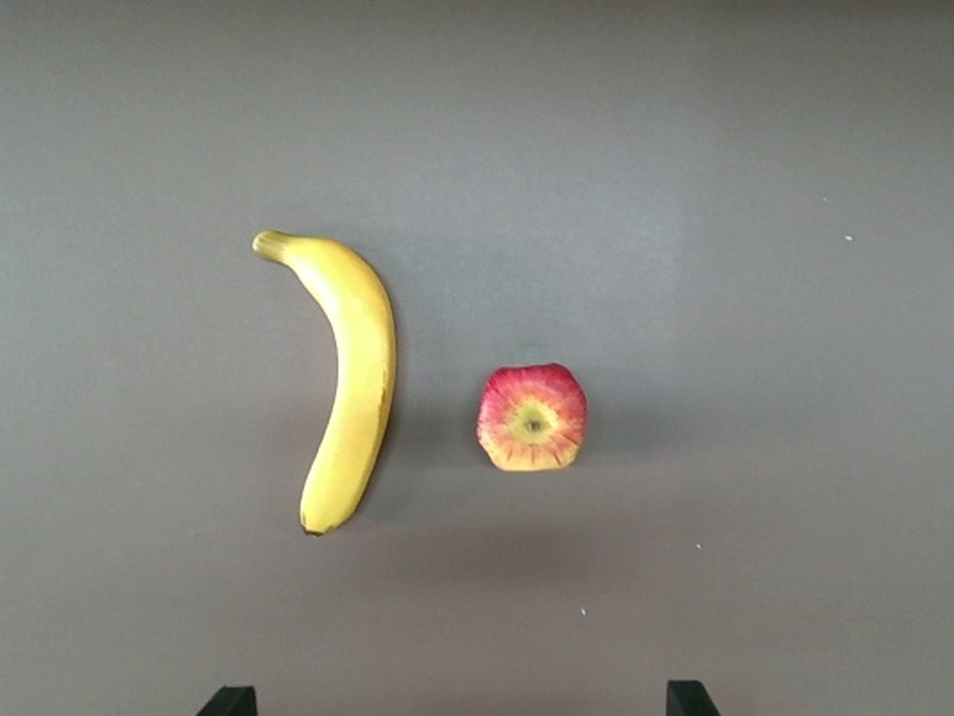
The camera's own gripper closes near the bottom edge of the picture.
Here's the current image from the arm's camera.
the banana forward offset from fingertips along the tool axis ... 10.2 in
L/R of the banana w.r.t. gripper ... Left
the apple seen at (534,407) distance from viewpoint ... 15.5 in
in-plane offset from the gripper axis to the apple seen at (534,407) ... 0.9 in right, 2.3 in up
